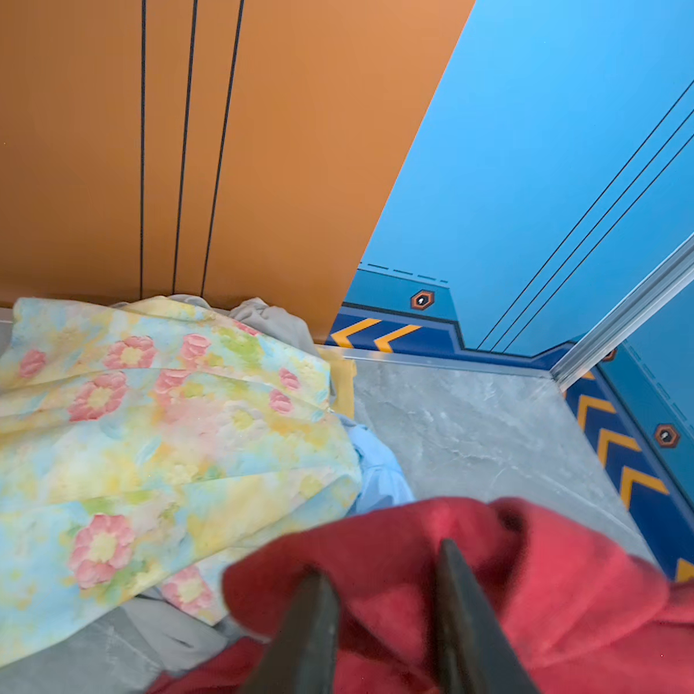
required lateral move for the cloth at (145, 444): left
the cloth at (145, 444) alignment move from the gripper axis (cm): left 21; down 14
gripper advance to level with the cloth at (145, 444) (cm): 21
